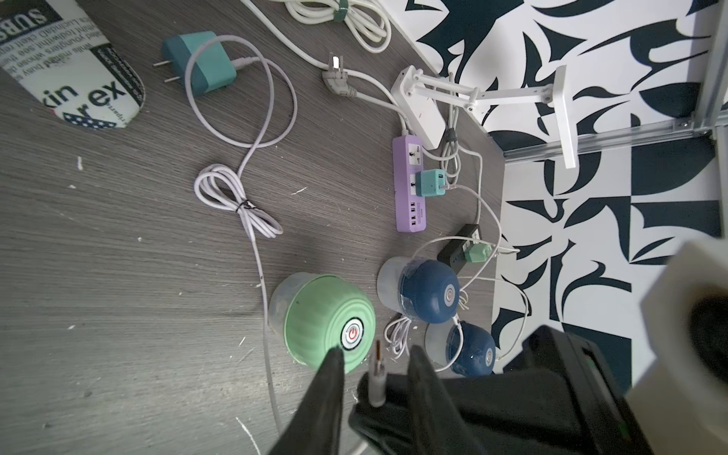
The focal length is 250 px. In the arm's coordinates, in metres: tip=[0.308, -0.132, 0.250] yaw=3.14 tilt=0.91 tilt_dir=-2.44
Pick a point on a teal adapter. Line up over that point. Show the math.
Teal adapter: pixel (430, 184)
Where the gripper would land: (370, 363)
Gap right in the picture ≈ 0.293 m
Gap up in the picture ≈ 0.126 m
Picture right, in the arm's axes = (cos(yaw), sin(yaw)) = (cos(3.14), sin(3.14)) = (-1.000, 0.002)
Picture up, in the arm's axes = (-sin(yaw), cos(yaw)) = (-0.002, -1.000)
Move = gap right × picture right + gap up × picture up = 0.293 × (-1.000, 0.002) + 0.126 × (-0.002, -1.000) = (-0.293, -0.125) m
Goal = tip + move = (0.308, -0.132) + (-0.293, -0.125) = (0.015, -0.257) m
Distance to move = √((-0.293)² + (-0.125)²) = 0.319 m
Lined up before the move (within 0.02 m)? 0.319 ≥ 0.02, so no
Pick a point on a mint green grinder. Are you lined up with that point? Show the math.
Mint green grinder: pixel (322, 310)
Where the gripper would land: (370, 363)
Gap right in the picture ≈ 0.062 m, ignoring height (the point only appears left of the landing spot because of the viewpoint)
Gap up in the picture ≈ -0.016 m, ignoring height (the point only appears above the landing spot because of the viewpoint)
Picture right, in the arm's axes = (cos(yaw), sin(yaw)) = (cos(3.14), sin(3.14)) = (-1.000, 0.002)
Picture up, in the arm's axes = (-sin(yaw), cos(yaw)) = (-0.002, -1.000)
Move = gap right × picture right + gap up × picture up = 0.062 × (-1.000, 0.002) + (-0.016) × (-0.002, -1.000) = (-0.062, 0.016) m
Goal = tip + move = (0.308, -0.132) + (-0.062, 0.016) = (0.246, -0.116) m
Distance to move = √((-0.062)² + 0.016²) = 0.064 m
Lined up (within 0.02 m)? 0.064 ≥ 0.02, so no
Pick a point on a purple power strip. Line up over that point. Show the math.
Purple power strip: pixel (405, 144)
Where the gripper would land: (370, 363)
Gap right in the picture ≈ 0.268 m
Gap up in the picture ≈ 0.190 m
Picture right, in the arm's axes = (cos(yaw), sin(yaw)) = (cos(3.14), sin(3.14)) = (-1.000, 0.002)
Picture up, in the arm's axes = (-sin(yaw), cos(yaw)) = (-0.002, -1.000)
Move = gap right × picture right + gap up × picture up = 0.268 × (-1.000, 0.002) + 0.190 × (-0.002, -1.000) = (-0.268, -0.189) m
Goal = tip + move = (0.308, -0.132) + (-0.268, -0.189) = (0.040, -0.321) m
Distance to move = √((-0.268)² + (-0.189)²) = 0.328 m
Lined up before the move (within 0.02 m)? 0.328 ≥ 0.02, so no
